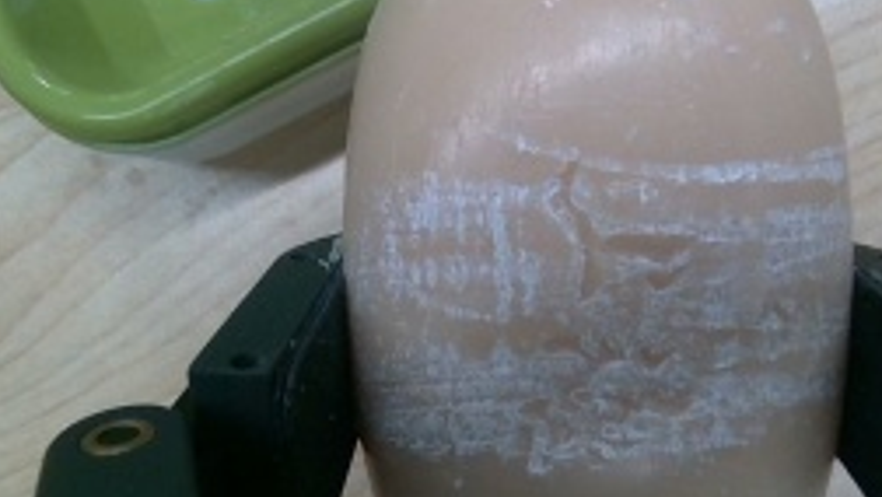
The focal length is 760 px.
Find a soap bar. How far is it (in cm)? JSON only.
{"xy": [600, 204], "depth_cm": 6.5}
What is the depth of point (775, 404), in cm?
7.2
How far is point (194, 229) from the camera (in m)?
0.149
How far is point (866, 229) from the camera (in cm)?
14.4
